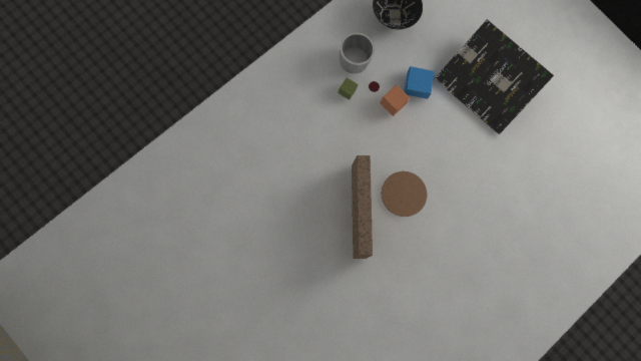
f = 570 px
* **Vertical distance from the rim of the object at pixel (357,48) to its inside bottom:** 0.049 metres
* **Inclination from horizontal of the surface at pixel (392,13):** 0 deg
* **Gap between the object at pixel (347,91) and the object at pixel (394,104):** 0.055 metres
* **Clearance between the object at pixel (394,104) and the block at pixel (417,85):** 0.011 metres
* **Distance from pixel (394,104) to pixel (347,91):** 0.096 metres
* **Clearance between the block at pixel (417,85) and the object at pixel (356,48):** 0.079 metres
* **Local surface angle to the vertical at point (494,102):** 69 deg
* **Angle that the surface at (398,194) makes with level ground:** 0 deg
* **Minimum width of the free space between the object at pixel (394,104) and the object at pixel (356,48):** 0.068 metres
